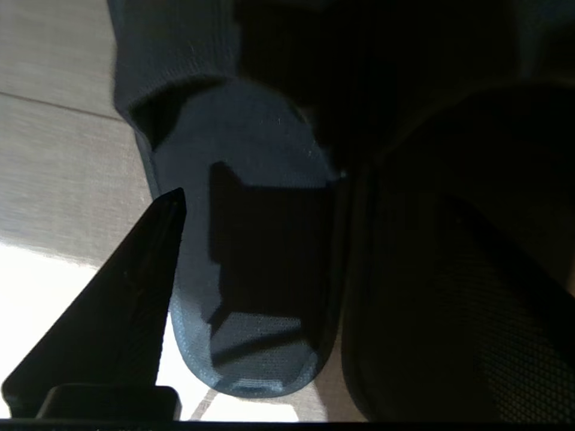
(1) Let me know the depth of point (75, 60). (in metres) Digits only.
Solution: 0.16
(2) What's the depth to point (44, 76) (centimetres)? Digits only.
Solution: 16
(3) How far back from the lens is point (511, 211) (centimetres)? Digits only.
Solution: 15
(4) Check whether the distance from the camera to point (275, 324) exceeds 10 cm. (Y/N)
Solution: Y.
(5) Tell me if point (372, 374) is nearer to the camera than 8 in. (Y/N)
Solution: Y.
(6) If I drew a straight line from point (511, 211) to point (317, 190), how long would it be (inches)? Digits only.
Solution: 3
